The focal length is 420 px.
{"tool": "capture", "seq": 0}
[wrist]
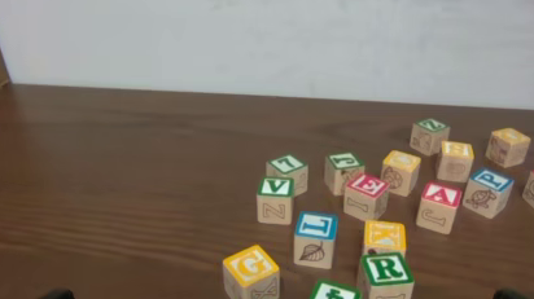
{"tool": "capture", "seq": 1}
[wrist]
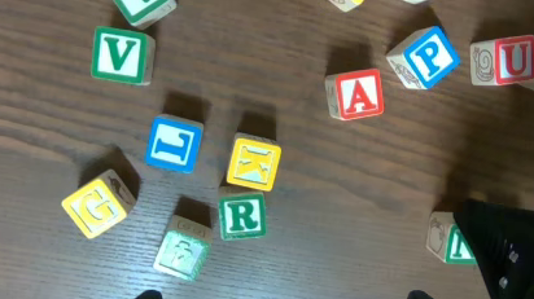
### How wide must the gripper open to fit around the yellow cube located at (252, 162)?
1.2 in

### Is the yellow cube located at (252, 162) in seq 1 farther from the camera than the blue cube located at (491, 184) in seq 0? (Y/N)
N

